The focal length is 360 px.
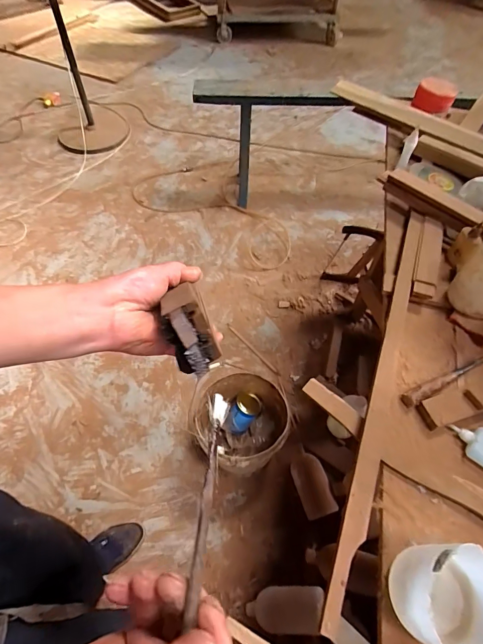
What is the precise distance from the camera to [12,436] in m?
1.197

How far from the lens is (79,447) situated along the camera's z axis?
1.183 m

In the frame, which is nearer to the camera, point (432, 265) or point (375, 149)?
point (432, 265)

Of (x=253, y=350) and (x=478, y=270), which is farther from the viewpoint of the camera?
(x=253, y=350)

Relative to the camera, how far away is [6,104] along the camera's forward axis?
217.6 centimetres

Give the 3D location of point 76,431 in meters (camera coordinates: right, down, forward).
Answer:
(-0.549, 0.366, 1.202)

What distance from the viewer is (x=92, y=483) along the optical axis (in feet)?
3.722

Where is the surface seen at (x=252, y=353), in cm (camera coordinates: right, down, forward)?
(4.2, 11.7, 135.4)

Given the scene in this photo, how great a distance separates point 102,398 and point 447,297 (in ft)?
3.605

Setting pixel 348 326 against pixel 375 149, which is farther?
pixel 375 149

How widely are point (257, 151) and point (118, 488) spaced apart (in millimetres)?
1832

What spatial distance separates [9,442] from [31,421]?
0.088m

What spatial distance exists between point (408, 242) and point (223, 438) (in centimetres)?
77.7

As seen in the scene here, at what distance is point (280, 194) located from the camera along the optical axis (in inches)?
73.51

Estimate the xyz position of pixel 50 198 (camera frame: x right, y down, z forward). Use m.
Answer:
(-0.957, -0.619, 1.802)

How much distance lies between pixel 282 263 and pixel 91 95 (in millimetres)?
1861

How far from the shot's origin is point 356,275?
146.5 cm

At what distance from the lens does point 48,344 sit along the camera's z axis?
0.942 ft

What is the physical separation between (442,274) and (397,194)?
20.4 centimetres

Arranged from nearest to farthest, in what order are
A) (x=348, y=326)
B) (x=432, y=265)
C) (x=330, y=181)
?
1. (x=432, y=265)
2. (x=348, y=326)
3. (x=330, y=181)

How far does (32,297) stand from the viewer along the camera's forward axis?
0.947ft

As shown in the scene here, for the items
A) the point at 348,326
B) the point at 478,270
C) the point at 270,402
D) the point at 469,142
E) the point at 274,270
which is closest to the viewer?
the point at 478,270

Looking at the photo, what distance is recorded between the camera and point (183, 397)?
1292mm
